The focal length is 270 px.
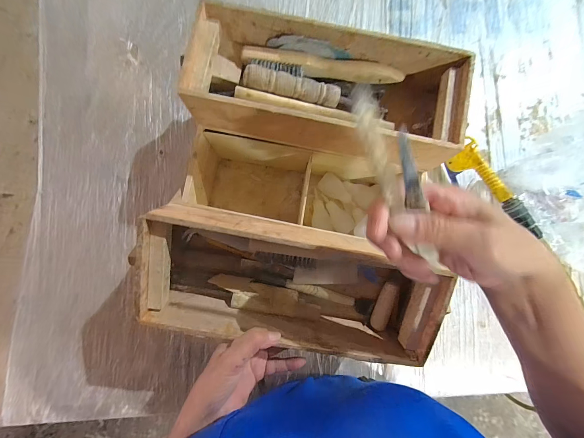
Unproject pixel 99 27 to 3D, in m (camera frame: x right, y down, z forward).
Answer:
(-0.355, -0.352, 0.490)

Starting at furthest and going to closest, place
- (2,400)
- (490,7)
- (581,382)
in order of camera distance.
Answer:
(490,7)
(2,400)
(581,382)

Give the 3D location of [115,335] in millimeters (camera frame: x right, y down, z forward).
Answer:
(-275, 181, 415)

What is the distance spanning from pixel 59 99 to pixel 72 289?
333 millimetres

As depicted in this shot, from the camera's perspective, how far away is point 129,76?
47.5cm

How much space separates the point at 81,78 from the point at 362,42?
0.488 meters

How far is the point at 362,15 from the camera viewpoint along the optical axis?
1.612 ft

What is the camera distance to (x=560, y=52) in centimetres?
47.7

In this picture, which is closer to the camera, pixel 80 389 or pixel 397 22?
pixel 80 389

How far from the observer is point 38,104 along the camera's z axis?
1.550 feet

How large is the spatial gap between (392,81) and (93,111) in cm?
49.0

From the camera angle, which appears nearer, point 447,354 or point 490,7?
point 447,354

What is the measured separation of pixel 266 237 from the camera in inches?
9.89

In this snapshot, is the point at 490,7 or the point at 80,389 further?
the point at 490,7

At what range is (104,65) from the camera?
18.80 inches

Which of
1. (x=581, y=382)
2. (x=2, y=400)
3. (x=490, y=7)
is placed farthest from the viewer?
(x=490, y=7)

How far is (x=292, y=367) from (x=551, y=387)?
0.748 ft

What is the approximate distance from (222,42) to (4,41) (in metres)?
0.475

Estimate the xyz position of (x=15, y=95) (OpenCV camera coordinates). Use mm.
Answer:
(-496, -222, 478)

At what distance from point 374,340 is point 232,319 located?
6.72 inches

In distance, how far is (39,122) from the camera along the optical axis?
1.531 ft

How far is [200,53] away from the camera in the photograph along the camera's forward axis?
30.0cm

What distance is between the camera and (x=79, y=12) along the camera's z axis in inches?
19.52
